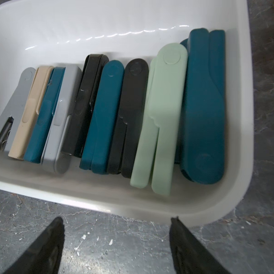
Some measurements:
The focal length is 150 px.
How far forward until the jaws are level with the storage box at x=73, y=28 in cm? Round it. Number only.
22

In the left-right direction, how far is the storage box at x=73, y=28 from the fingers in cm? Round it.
left: 7

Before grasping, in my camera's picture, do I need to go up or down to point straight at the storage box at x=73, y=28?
up

